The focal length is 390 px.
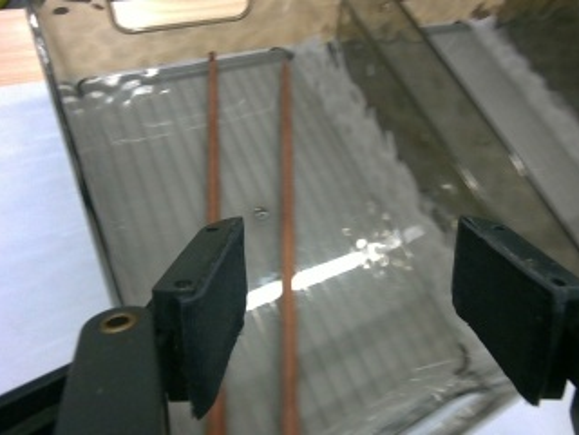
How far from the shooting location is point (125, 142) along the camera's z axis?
0.245 meters

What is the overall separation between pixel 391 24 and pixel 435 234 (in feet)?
0.436

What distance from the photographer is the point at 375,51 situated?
0.689 feet

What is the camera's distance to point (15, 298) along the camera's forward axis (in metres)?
0.197

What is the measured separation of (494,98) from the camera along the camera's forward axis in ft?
1.046

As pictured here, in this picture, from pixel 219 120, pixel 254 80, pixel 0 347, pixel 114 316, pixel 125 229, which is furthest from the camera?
pixel 254 80

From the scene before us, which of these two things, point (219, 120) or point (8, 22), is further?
point (8, 22)

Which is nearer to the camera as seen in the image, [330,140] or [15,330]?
[15,330]

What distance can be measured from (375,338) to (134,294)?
0.419 ft

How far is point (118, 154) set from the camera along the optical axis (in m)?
0.240

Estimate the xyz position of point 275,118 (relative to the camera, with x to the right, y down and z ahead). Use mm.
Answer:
(-9, -68, 272)

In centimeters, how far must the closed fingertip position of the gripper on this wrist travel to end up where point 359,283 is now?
11.8

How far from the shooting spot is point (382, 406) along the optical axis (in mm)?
195

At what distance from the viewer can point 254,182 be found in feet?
0.806

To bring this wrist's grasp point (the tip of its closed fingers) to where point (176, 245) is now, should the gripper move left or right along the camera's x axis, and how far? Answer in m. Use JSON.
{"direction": "left", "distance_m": 0.080}

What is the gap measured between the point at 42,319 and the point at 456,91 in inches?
9.40

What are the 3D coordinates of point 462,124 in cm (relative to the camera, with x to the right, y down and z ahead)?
(9.5, -5.1, 20.9)

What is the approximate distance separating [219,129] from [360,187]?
0.100m

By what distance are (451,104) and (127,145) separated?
191 millimetres

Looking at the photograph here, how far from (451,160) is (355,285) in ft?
0.287

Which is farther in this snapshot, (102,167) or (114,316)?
(102,167)

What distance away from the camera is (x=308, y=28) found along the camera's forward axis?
0.883ft

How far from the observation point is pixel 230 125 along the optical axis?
26.3 centimetres

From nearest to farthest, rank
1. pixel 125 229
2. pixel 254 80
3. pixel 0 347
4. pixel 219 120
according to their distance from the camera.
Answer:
pixel 0 347, pixel 125 229, pixel 219 120, pixel 254 80

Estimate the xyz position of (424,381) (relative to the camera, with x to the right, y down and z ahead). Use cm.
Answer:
(7.2, 8.7, 20.4)

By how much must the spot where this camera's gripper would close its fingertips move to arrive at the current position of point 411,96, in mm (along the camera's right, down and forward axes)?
(43, -68, 82)

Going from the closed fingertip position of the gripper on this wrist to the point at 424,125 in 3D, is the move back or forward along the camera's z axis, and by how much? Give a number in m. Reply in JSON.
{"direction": "forward", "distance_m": 0.080}
